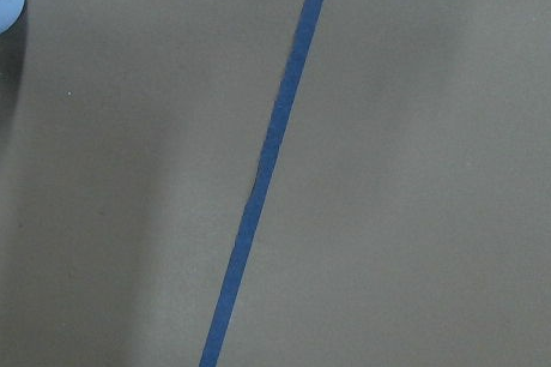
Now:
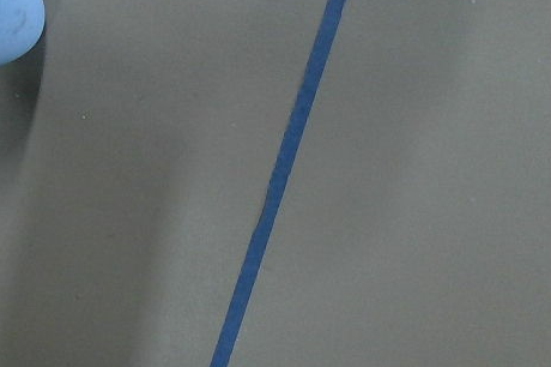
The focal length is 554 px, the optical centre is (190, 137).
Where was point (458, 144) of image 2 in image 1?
[451, 108]
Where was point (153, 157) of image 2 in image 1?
[142, 132]
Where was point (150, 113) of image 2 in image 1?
[137, 87]
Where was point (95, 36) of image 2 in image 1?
[77, 9]
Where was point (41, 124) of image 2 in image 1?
[26, 101]
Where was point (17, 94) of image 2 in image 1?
[0, 71]
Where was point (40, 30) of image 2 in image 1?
[20, 5]
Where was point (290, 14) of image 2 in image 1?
out of view
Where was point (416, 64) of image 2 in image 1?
[407, 27]
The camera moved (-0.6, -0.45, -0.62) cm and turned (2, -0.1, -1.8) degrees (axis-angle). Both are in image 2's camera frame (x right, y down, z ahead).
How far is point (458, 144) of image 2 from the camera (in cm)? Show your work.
Match in image 1: (451, 108)
Lens distortion: small
Without the rotation = (451, 108) rotated by (-2, 0.1, 1.8) degrees = (452, 136)
Shift in y = 136 - 144 = -8 px, too small to triangulate
Depth: about 31.7 cm
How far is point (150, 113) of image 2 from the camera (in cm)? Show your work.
Match in image 1: (137, 87)
Lens distortion: small
Without the rotation = (137, 87) rotated by (-2, 0.1, 1.8) degrees = (139, 105)
Shift in x = 139 - 150 = -11 px
Pixels from centre = 139 - 190 = -51 px
Depth = (focal length * move right - pixels from centre * move ahead) / shift = (554 * (-0.6) - (-51) * (-0.62)) / (-11) = (-332.4 - 31.62) / (-11) = -364.02 / (-11) = 33.1 cm
